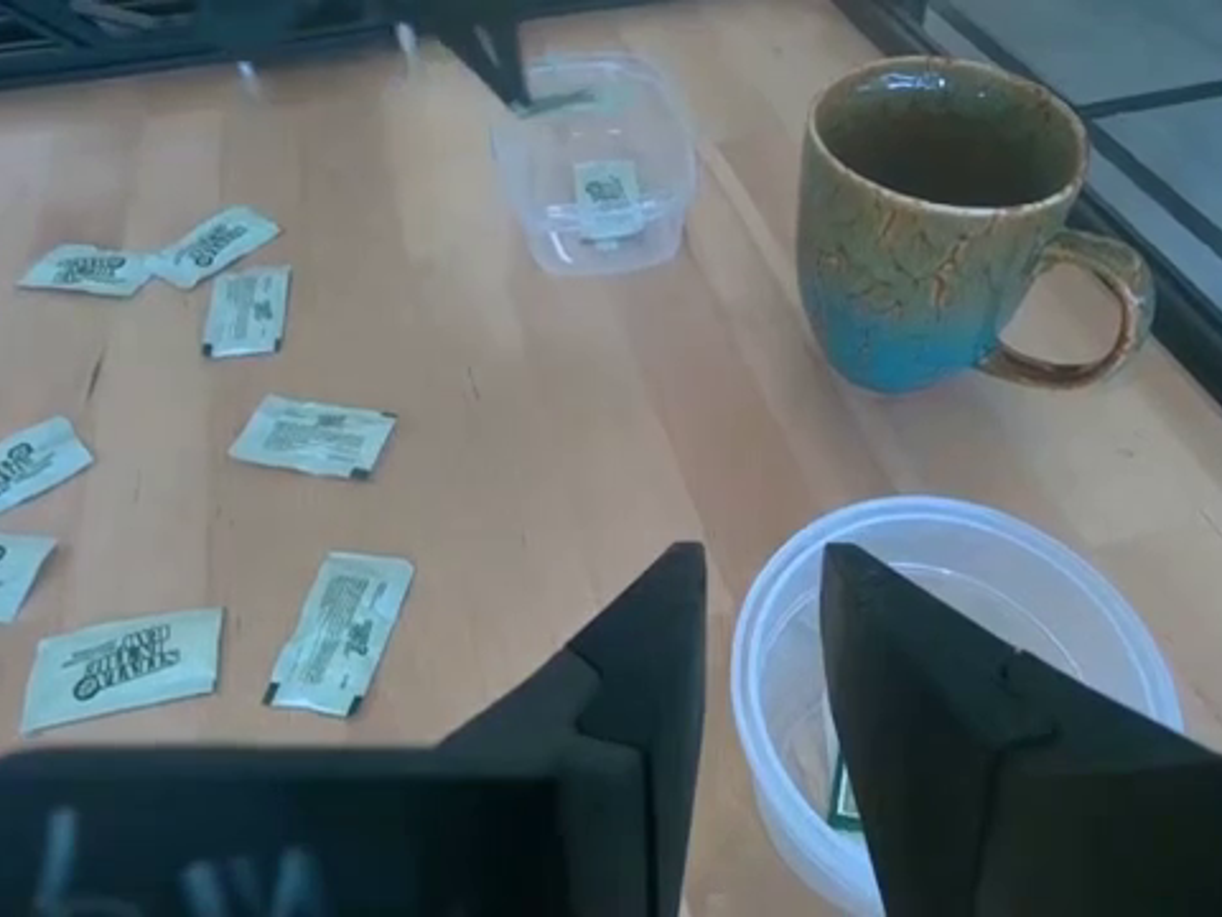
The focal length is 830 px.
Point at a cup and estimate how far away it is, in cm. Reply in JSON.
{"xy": [943, 177], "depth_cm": 34.4}
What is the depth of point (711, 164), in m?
0.482
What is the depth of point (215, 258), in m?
0.427
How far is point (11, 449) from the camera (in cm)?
34.7
